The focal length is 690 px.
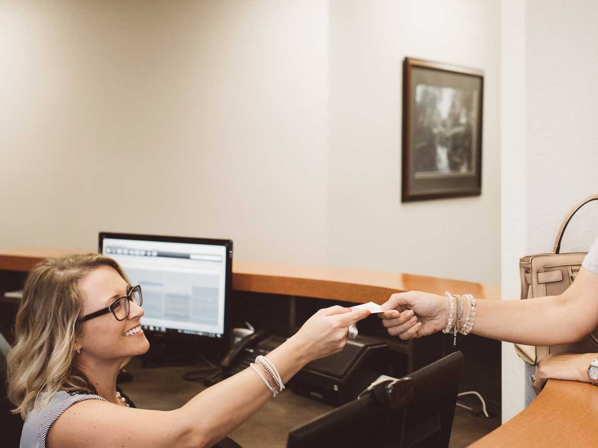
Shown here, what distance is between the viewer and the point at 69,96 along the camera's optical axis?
5.07 m

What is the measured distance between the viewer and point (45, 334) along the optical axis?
1671 millimetres

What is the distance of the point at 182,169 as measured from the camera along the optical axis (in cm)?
468

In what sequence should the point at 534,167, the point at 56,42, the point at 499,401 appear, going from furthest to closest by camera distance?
the point at 56,42
the point at 499,401
the point at 534,167

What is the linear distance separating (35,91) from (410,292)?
430 centimetres

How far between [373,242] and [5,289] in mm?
2166

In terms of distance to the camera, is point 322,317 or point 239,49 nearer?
point 322,317

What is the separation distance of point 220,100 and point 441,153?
1.60 metres

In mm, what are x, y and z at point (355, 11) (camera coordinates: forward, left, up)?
(4272, -352, 1322)

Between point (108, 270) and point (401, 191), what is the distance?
10.2 feet

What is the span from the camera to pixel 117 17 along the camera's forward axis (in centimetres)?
481

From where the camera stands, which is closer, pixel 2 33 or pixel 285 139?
pixel 285 139

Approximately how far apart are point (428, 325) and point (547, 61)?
0.83m

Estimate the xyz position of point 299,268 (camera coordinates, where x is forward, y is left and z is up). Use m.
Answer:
(2.86, -0.01, -0.18)

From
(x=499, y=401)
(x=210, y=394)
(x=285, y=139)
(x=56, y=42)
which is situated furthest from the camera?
(x=56, y=42)

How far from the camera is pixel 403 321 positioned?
166 centimetres

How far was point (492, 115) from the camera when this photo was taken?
17.7 feet

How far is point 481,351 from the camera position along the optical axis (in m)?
2.26

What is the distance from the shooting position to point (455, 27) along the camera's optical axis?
495cm

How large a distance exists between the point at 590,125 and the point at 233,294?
1.55m

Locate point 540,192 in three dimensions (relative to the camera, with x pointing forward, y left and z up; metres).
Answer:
(1.89, -0.68, 0.09)

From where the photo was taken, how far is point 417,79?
4652 millimetres

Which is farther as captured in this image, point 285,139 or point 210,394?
point 285,139
